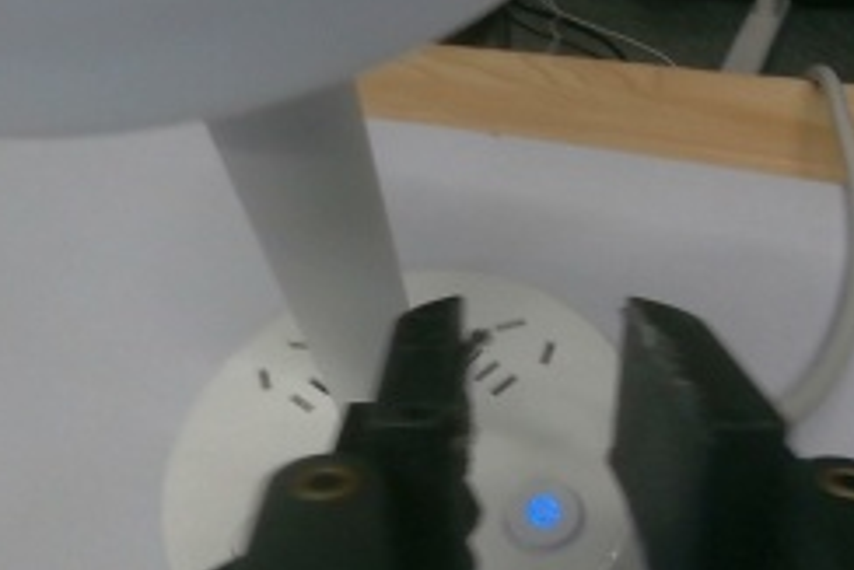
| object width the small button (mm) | 16 |
